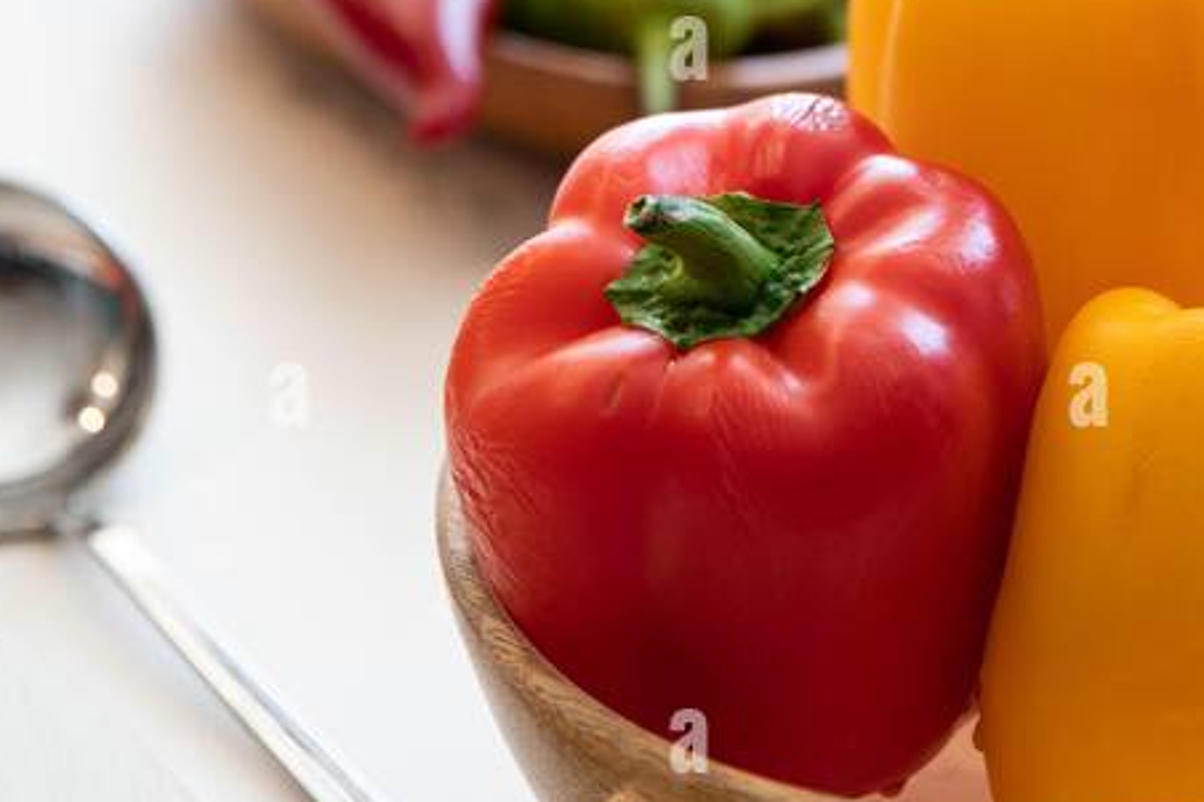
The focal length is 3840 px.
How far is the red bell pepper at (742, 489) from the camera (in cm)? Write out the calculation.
Edge pixels: (794, 97), (794, 790)
Actual size ≈ 12.3 cm
Size in pixels = 790 − 97 = 693 px
Depth = focal length × actual size ÷ size in pixels = 3840 × 12.3 ÷ 693 = 68.2 cm
